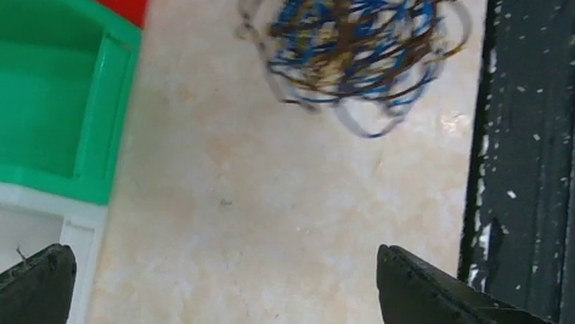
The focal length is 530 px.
For the spot at (544,165) and the spot at (55,257), whose distance to the camera is larger? Tell me briefly.
Answer:
The spot at (544,165).
For the spot at (3,260) and the spot at (430,120), whose distance to the camera is larger? Tell me briefly.
Answer:
The spot at (430,120).
What depth does the camera see the spot at (274,307) at, in cm? A rough figure will do. Tell me briefly.
Answer:
Somewhere near 35 cm.
Give me the range from the camera to the spot at (152,319). I need it in cm. A rough figure will do. Answer in a sentence.
Answer:
It's 34 cm away.
Let me check the distance from the spot at (3,260) to the spot at (152,319). I need it in cm. A rough figure will do. Tell me briefly.
Answer:
Estimated: 11 cm.
What's the depth to the spot at (364,117), in cm? A rough figure will do. Tell me briefly.
Answer:
Around 39 cm.
I need the actual distance from the spot at (544,165) to the spot at (364,117), not the on-screen one. I need it in cm. A rough figure will do. Tell me briefly.
Answer:
~13 cm
